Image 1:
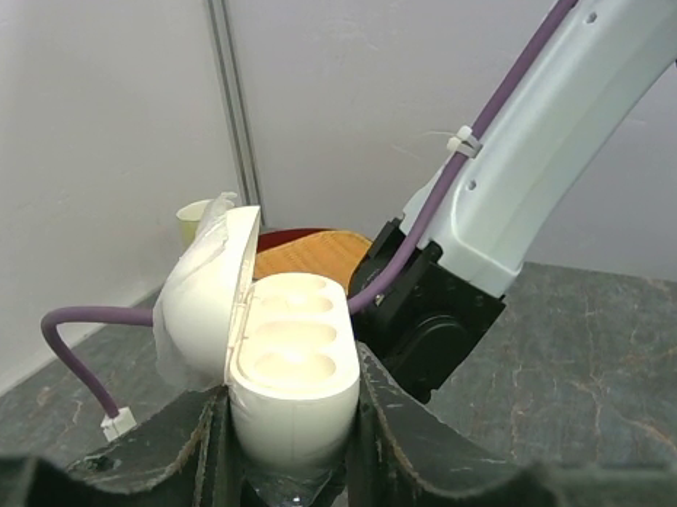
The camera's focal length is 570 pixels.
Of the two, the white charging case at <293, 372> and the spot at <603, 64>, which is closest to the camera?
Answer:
white charging case at <293, 372>
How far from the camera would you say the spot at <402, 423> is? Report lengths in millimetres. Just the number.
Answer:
93
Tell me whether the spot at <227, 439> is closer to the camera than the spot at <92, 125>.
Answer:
Yes.
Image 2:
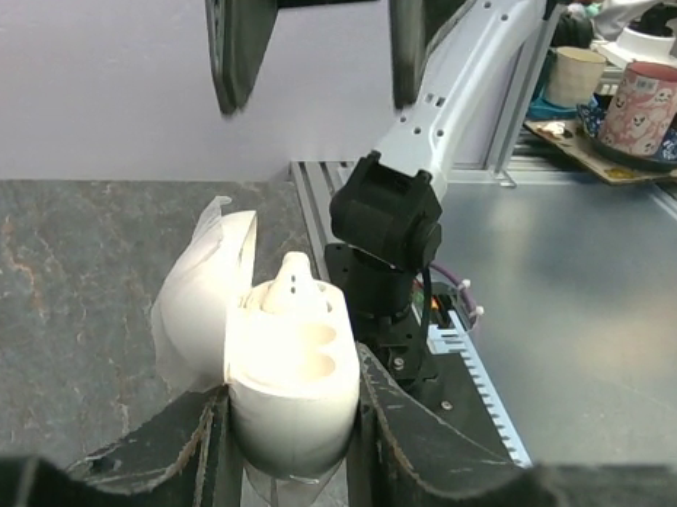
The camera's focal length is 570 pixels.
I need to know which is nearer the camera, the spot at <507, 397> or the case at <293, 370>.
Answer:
case at <293, 370>
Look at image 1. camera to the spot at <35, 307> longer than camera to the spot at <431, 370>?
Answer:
Yes.
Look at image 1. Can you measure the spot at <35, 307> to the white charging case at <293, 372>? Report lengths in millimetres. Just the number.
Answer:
731
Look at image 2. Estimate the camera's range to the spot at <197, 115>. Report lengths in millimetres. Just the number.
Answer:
722
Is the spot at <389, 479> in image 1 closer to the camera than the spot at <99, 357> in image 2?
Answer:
Yes.
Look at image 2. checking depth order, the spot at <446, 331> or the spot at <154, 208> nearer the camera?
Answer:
spot at <446, 331>
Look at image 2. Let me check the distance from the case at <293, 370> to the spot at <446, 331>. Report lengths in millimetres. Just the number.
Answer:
466
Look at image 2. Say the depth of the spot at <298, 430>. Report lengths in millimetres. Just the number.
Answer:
95
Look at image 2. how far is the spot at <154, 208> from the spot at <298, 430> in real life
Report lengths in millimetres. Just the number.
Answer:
613
